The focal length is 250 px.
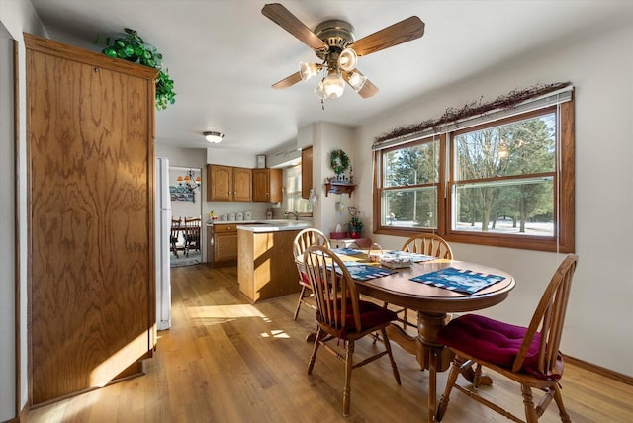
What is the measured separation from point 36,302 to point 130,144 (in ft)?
3.50

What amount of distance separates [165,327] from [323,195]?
237cm

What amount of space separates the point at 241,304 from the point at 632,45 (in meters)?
3.98

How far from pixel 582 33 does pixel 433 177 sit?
4.93 ft

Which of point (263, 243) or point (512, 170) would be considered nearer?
point (512, 170)

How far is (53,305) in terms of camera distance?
150cm

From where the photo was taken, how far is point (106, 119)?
64.2 inches

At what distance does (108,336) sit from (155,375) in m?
0.42

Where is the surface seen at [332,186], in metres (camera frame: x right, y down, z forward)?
(0.23, -0.36, 3.60)

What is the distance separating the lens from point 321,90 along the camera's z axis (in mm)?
1765

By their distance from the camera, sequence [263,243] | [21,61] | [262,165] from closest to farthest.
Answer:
[21,61]
[263,243]
[262,165]

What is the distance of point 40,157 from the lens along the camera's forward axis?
146 centimetres

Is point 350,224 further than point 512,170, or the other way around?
point 350,224

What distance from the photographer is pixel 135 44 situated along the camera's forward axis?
1.73 meters

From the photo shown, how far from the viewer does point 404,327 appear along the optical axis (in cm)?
235

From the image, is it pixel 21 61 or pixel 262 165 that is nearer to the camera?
pixel 21 61

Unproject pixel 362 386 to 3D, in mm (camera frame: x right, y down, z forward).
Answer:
(301, 1150, 1660)

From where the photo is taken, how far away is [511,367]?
1.11 m

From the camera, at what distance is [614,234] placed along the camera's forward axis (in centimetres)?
174

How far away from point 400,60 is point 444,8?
0.58m

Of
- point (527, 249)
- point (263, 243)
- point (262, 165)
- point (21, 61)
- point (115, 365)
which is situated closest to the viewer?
point (21, 61)

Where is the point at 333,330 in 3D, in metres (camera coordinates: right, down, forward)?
(0.10, 0.72, 1.53)

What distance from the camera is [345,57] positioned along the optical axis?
1545 mm
